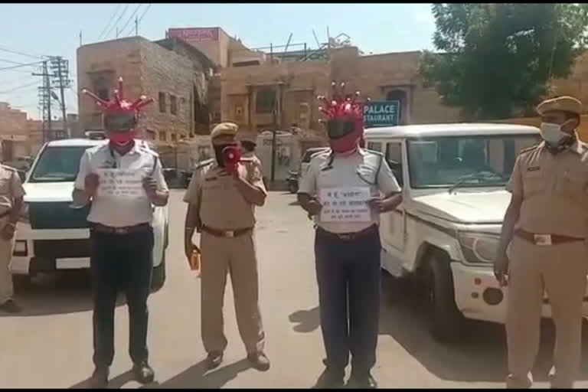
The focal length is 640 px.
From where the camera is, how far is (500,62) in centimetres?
2088

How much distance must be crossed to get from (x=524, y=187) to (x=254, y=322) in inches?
88.2

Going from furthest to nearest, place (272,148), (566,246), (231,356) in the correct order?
(272,148)
(231,356)
(566,246)

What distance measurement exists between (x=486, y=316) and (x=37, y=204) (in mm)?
4960

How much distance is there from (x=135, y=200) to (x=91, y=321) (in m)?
2.37

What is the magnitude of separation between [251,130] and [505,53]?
20.4 m

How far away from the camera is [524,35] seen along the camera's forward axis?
20.3 m

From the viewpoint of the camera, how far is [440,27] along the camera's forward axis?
21453 millimetres

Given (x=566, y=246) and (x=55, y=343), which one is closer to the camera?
(x=566, y=246)

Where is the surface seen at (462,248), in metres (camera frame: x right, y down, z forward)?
(1.34, 0.42, 5.12)

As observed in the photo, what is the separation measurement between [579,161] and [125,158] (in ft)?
10.1

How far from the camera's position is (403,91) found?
107ft

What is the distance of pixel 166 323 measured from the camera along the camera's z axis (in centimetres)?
630

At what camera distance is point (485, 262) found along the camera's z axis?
5.02 metres

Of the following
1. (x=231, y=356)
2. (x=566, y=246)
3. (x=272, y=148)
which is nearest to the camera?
(x=566, y=246)

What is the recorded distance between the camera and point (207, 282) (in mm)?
4953

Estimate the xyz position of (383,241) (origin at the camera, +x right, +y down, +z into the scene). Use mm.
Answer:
(993, 507, 7164)

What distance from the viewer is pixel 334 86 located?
541 cm

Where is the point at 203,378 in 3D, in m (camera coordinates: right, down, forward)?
(-0.66, 1.34, 4.71)

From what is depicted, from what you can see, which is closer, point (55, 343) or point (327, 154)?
point (327, 154)

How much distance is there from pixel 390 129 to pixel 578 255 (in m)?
3.59

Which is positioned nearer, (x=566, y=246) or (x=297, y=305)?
(x=566, y=246)

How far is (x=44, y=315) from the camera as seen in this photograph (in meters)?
6.63
